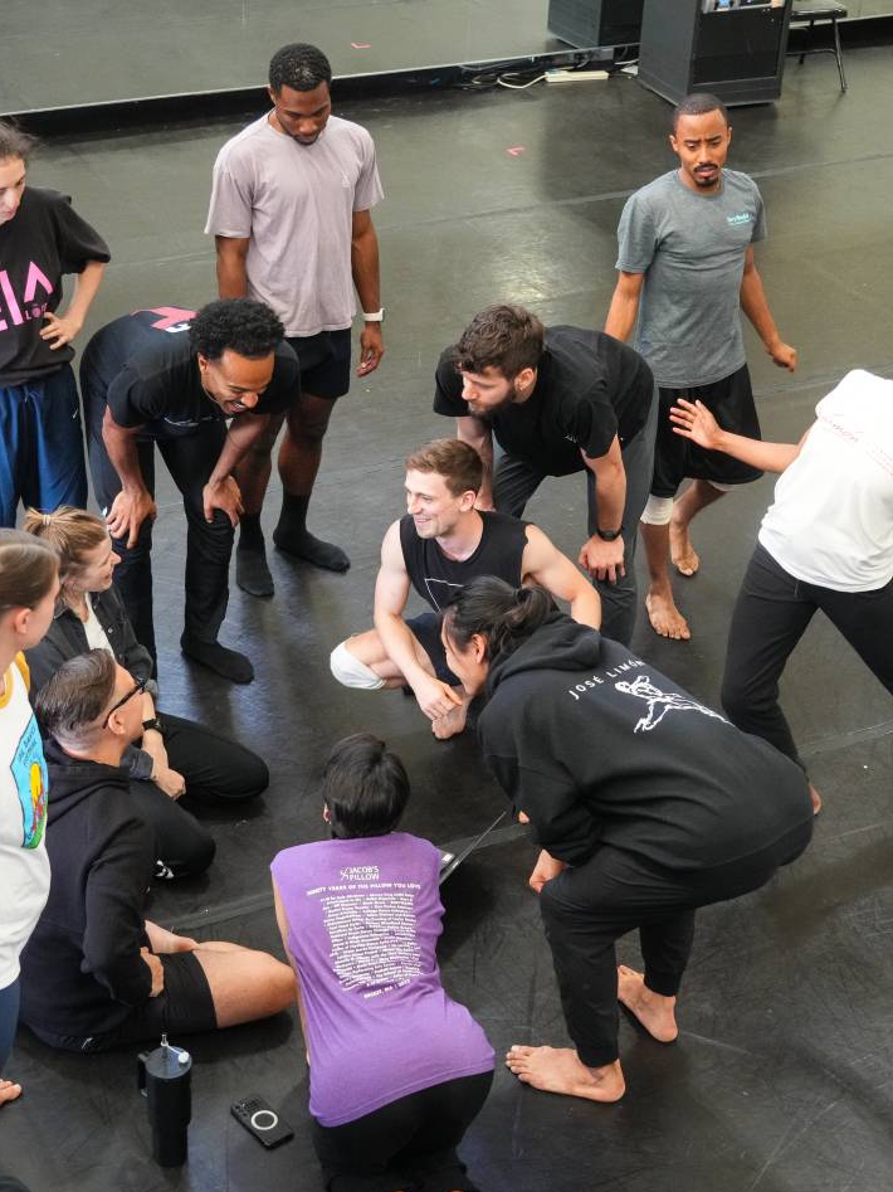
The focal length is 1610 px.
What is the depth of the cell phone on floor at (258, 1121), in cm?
331.6
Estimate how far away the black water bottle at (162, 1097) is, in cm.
312.1
